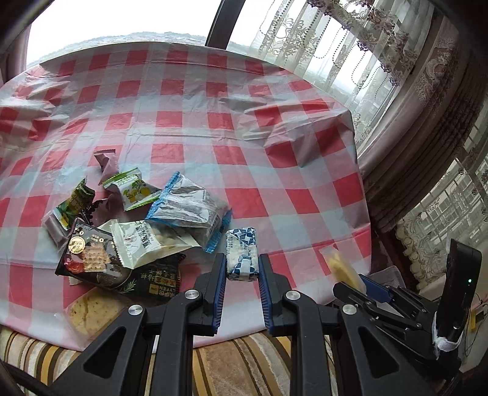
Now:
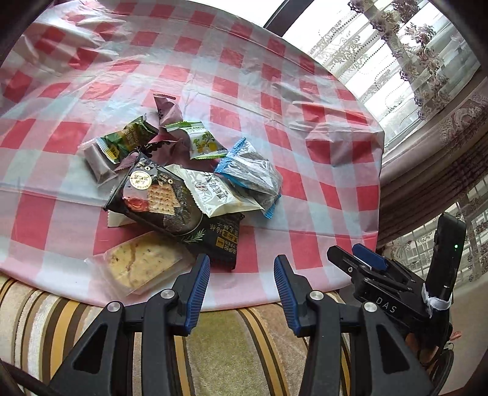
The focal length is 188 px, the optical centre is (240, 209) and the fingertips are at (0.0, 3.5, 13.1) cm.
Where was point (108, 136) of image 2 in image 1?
[60, 206]
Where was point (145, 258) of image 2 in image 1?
[94, 310]
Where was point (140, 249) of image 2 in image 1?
[91, 302]
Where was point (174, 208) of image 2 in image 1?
[105, 264]
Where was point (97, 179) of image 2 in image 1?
[57, 246]
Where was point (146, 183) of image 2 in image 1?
[80, 247]
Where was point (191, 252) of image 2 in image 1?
[133, 301]
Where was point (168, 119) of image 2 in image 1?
[105, 175]
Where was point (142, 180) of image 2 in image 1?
[77, 244]
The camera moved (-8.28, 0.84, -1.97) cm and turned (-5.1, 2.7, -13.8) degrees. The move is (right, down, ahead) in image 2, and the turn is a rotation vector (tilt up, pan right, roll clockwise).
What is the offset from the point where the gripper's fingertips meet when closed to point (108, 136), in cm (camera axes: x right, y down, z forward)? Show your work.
Match in image 1: (60, 206)
Lens distortion: too large to triangulate
Depth ≈ 16.9 cm
Right of the camera ≈ -15.7 cm
Down from the camera ≈ -8.6 cm
Offset = (right, down, depth) - fingertips = (-15.7, -8.6, 16.9) - (0.0, 3.5, 13.1) = (-15.7, -12.1, 3.8) cm
Between the fingers? no
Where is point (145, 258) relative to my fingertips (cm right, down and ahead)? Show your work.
Match in image 1: (94, 310)
Lens distortion: too large to triangulate
Depth ≈ 13.7 cm
Right of the camera ≈ -7.9 cm
Down from the camera ≈ 4.1 cm
Offset = (right, down, depth) - fingertips = (-7.9, 4.1, 13.7) - (0.0, 3.5, 13.1) = (-7.9, 0.6, 0.6) cm
Between the fingers? no
